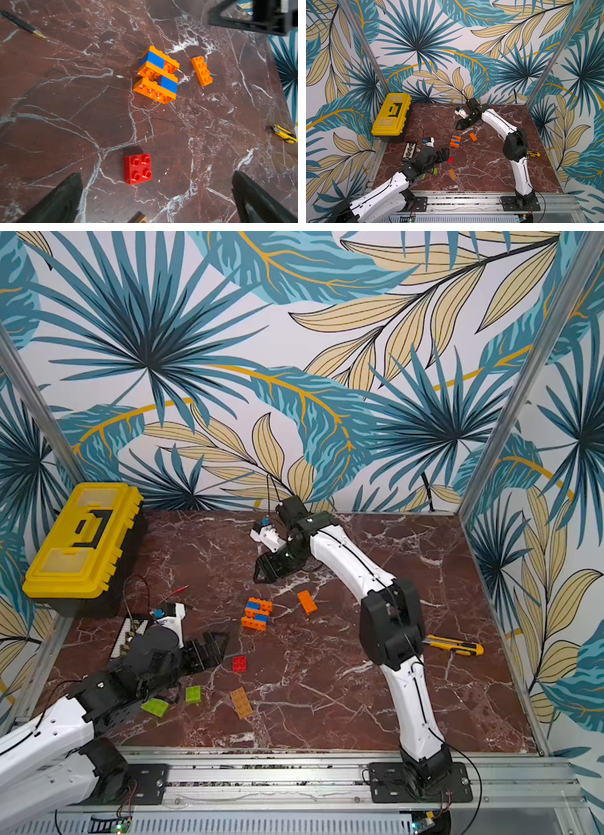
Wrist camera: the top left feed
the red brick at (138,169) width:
3.6 centimetres
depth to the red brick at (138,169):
20.2 centimetres
